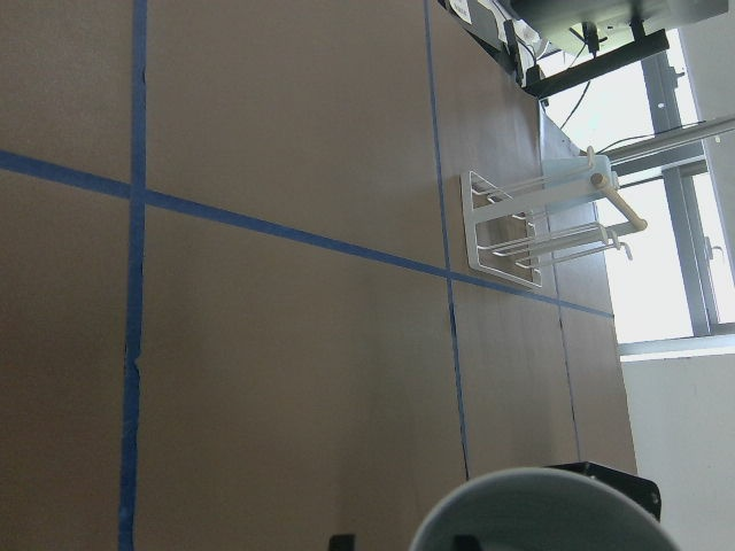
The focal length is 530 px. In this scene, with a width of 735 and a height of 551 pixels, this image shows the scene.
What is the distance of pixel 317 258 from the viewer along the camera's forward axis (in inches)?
17.80

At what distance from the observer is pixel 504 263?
779mm

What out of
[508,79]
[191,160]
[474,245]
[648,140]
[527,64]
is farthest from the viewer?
[527,64]

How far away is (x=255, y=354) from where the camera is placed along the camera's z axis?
1.250 feet

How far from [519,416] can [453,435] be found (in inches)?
7.52

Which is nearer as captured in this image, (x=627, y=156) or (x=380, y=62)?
(x=380, y=62)

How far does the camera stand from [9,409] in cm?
25.5

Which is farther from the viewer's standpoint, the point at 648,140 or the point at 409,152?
the point at 648,140

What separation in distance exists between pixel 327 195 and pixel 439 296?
0.658 ft

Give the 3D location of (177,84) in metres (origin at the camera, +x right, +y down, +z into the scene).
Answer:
(-0.131, -0.134, 0.367)

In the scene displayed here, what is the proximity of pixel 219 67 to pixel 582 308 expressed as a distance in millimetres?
880

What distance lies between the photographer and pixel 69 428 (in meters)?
0.275

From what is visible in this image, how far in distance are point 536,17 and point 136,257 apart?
3.027ft

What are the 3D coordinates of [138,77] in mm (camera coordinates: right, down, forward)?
(-148, -130, 344)

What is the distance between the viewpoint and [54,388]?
0.273 meters

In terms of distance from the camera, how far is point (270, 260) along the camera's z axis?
408 mm

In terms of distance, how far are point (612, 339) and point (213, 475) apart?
1.094m

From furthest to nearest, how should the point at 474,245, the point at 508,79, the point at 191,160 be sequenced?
the point at 508,79 → the point at 474,245 → the point at 191,160

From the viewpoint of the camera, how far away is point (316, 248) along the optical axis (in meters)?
0.453

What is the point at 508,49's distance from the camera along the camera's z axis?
1.161 m

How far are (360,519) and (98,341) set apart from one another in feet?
0.851

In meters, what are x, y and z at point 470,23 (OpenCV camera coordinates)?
(0.179, -0.448, 0.936)

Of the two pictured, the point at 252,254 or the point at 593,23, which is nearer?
the point at 252,254
